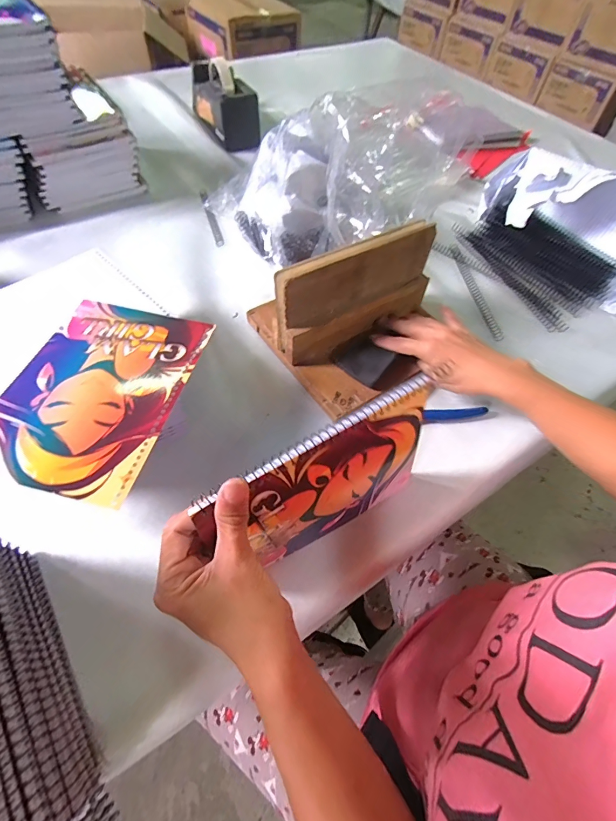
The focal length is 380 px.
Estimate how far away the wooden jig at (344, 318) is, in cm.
45.1
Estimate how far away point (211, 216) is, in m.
0.643
